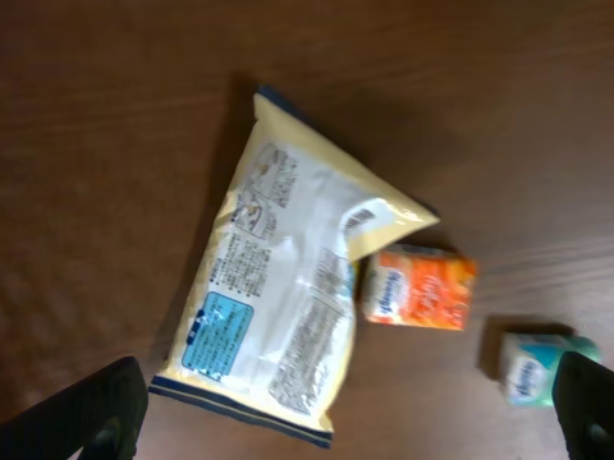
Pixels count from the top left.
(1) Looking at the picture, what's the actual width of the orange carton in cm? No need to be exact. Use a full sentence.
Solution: Side to side, the width of the orange carton is about 8 cm.
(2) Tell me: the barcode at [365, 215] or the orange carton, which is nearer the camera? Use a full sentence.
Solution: Out of the barcode at [365, 215] and the orange carton, closest to the camera is the barcode.
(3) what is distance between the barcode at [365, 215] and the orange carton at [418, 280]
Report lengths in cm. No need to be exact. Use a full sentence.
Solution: From the barcode at [365, 215] to the orange carton at [418, 280] it is 7 cm.
